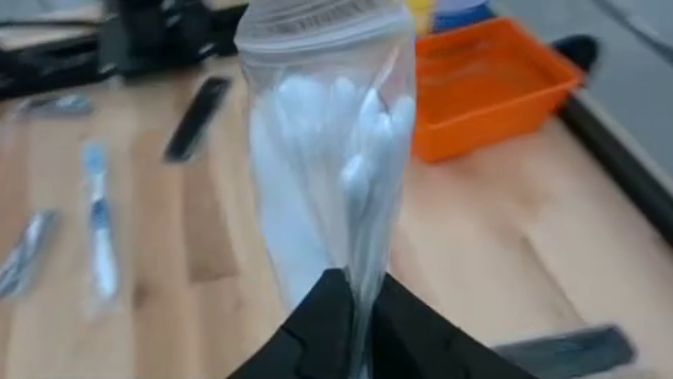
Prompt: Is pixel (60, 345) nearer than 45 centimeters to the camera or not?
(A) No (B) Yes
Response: B

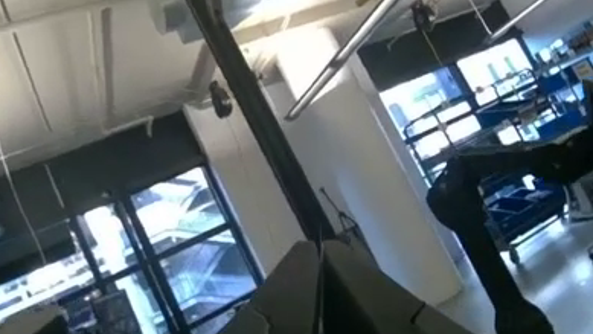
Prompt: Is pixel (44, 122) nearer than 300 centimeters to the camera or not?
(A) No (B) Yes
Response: A

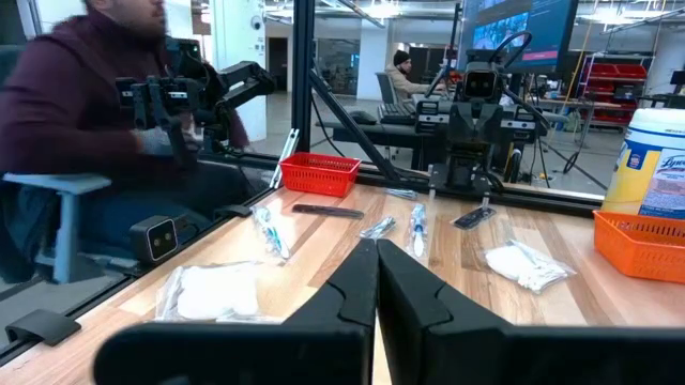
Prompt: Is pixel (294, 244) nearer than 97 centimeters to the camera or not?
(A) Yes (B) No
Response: A

